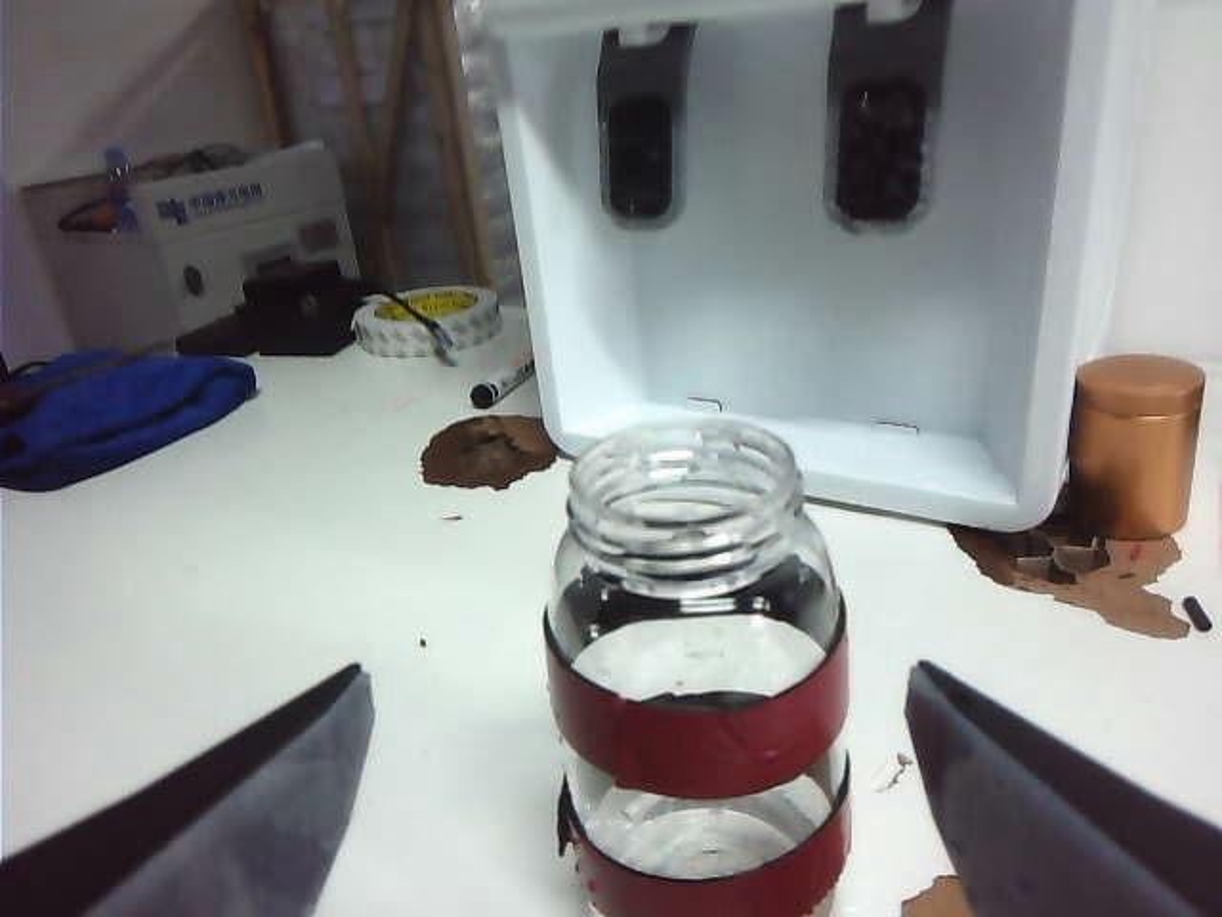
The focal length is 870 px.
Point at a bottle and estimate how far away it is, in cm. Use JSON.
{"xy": [697, 652], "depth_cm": 15.6}
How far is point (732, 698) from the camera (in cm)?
15.9
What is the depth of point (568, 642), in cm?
16.9
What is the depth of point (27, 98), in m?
1.739
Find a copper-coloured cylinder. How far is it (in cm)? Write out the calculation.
Location: (1137, 446)
Edges: (1122, 540), (1143, 356)
Size in pixels = sqrt((1143 - 1122)**2 + (540 - 356)**2) = 185 px
Real size ~ 7.7 cm
Distance from the camera = focal length * real size / size in pixels = 870 * 7.7 / 185 = 36.2 cm
